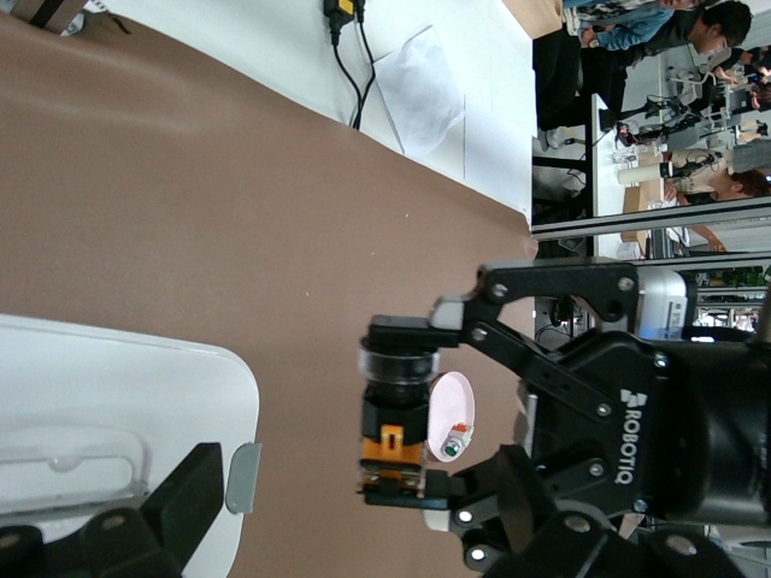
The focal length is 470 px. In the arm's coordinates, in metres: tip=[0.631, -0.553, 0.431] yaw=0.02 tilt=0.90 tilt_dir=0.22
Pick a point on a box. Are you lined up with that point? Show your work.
Box: at (121, 396)
Spot straight below the gripper: (86, 400)
Error right in the picture ≈ 0.023 m
Error up in the picture ≈ 0.001 m
Picture right, in the arm's axes = (cos(yaw), sin(yaw)) = (cos(0.02), sin(0.02)) = (1.000, 0.020)
Picture up, in the arm's axes = (-sin(yaw), cos(yaw)) = (-0.020, 1.000)
Move = error right · picture right + error up · picture up = 0.023 · (1.000, 0.020) + 0.001 · (-0.020, 1.000) = (0.023, 0.001) m
New position = tip + move = (0.631, -0.553) + (0.023, 0.001) = (0.654, -0.552) m
Length of the move = √(0.023² + 0.001²) = 0.023 m
Lined up (within 0.02 m)? 0.023 ≥ 0.02, so no
